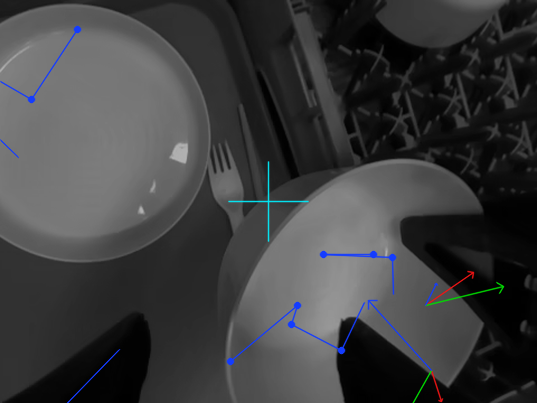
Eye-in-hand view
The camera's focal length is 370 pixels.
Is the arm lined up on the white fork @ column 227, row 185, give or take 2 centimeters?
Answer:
no
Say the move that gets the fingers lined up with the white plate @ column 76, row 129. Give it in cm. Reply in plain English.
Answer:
The planar move that aligns the end effector with the white plate @ column 76, row 129 is 12.9 centimeters left and 0.1 centimeters up.
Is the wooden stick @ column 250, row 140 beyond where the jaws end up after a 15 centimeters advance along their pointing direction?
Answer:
yes
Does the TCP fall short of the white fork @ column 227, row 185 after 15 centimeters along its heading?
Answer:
yes
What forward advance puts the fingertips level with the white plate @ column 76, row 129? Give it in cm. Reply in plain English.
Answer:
Ignoring sideways offset, the white plate @ column 76, row 129 is ahead of the fingertips along the gripper's pointing direction by 20.2 centimeters.
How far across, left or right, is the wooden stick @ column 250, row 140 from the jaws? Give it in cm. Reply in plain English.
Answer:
The lateral offset of the wooden stick @ column 250, row 140 from the gripper fingertips is 0.4 centimeters right.
